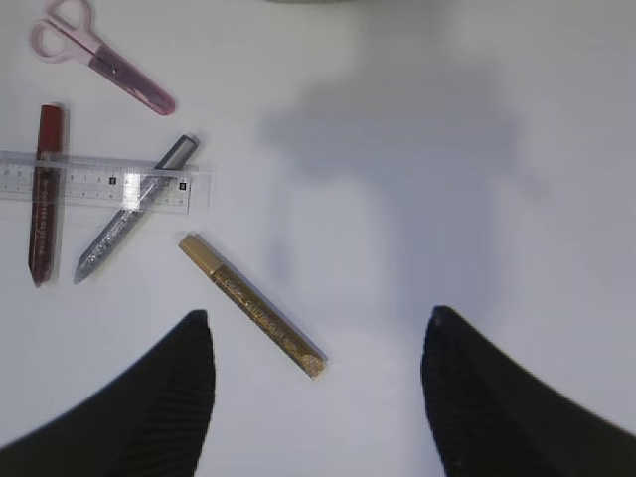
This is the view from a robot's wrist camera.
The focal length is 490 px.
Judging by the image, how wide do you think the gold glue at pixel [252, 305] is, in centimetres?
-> 1.9 centimetres
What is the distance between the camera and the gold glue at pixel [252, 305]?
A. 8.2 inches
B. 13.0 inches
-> B
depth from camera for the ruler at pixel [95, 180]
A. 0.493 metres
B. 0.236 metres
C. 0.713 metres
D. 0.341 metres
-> D
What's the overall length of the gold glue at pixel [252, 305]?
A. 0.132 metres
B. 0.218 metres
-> A
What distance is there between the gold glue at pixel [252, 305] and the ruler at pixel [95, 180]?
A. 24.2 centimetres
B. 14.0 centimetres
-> B
